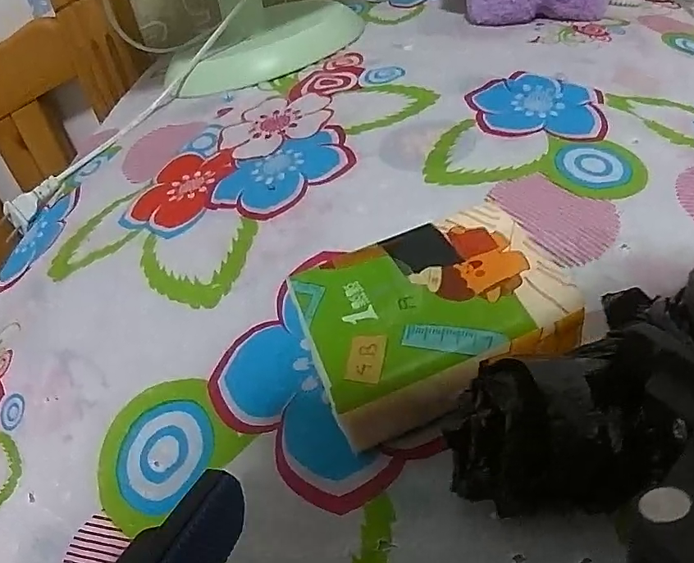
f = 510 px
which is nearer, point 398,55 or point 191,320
point 191,320
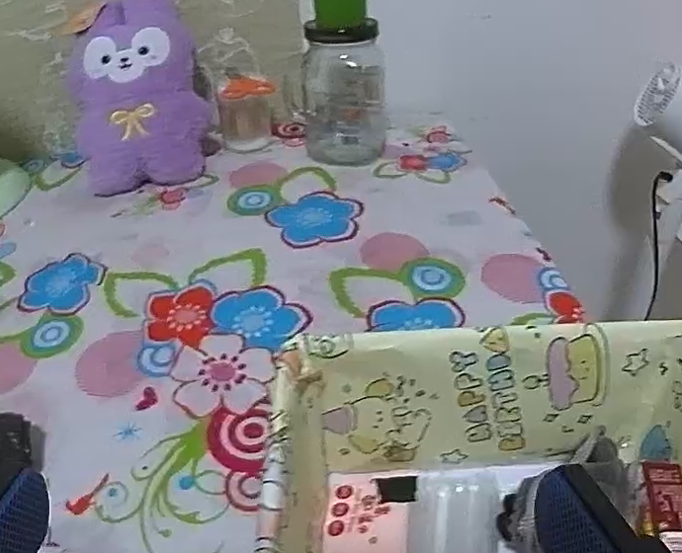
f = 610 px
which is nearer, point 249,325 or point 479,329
point 479,329
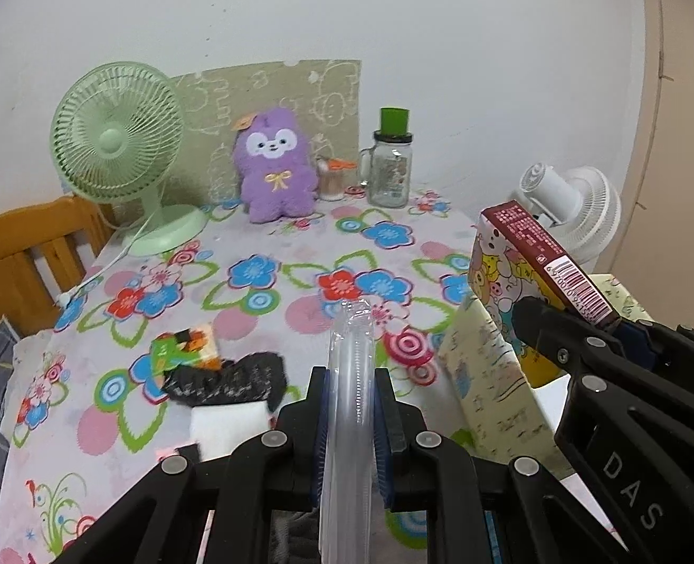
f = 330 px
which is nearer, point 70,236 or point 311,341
point 311,341
